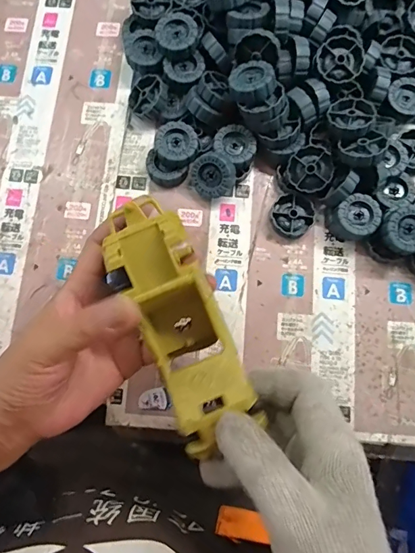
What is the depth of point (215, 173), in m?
0.358
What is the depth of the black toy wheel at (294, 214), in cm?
37.2
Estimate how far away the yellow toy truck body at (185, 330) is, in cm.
27.6
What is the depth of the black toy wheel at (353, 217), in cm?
36.6
